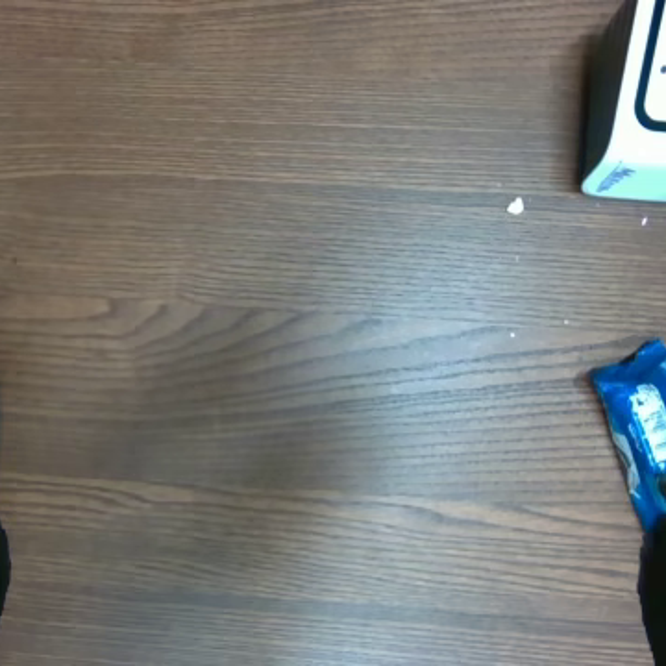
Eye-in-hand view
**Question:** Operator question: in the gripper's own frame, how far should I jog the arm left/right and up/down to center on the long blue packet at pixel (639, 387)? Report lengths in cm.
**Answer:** right 20.9; down 12.7

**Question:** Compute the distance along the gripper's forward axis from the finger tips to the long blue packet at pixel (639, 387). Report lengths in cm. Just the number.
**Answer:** 26.1

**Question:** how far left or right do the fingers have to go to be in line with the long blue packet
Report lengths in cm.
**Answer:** right 20.9

